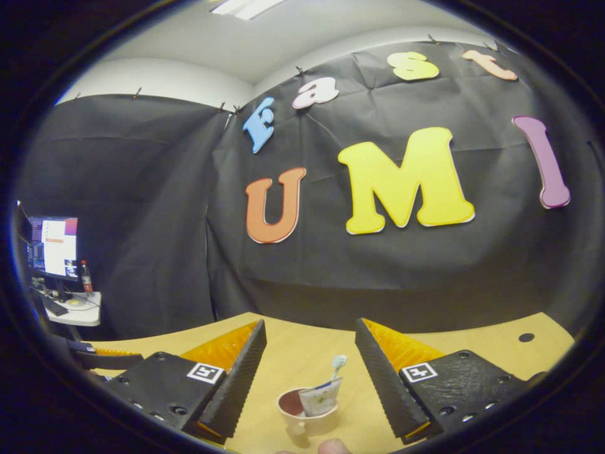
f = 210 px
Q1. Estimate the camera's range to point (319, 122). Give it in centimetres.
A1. 72.9 cm

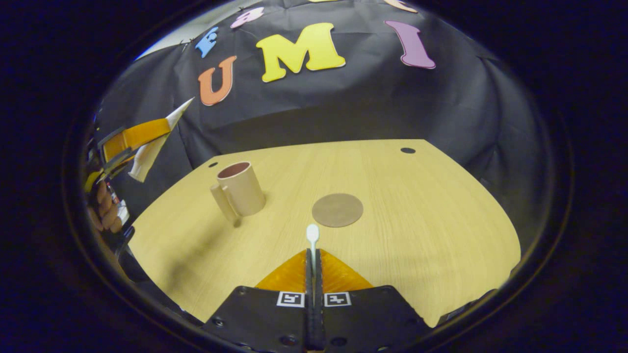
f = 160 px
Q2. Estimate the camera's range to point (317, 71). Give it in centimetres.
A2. 46.9 cm

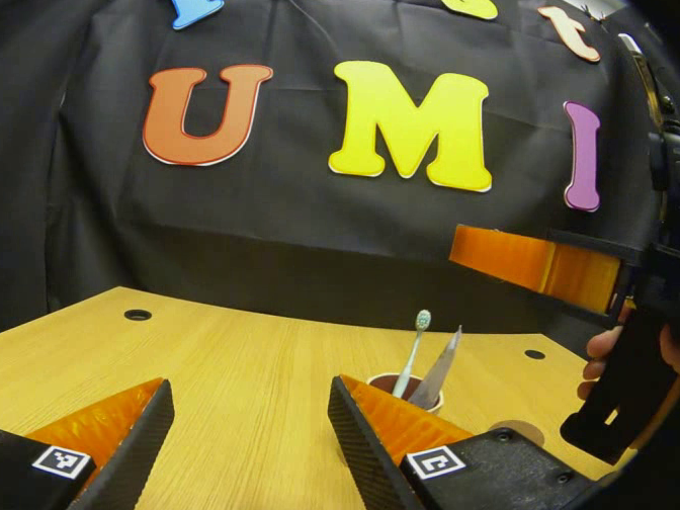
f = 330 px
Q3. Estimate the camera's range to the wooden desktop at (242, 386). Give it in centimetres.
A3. 34.4 cm

